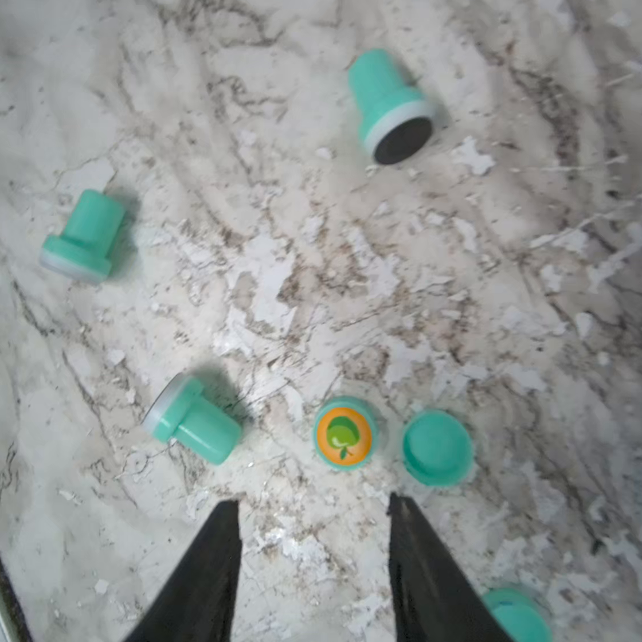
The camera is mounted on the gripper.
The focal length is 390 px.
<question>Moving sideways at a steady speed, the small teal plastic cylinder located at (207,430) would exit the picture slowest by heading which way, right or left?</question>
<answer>right</answer>
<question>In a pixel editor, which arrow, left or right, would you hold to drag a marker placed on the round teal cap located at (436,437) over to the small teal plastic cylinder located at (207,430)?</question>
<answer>left</answer>
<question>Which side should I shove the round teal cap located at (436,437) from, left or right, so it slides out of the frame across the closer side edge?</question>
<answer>left</answer>
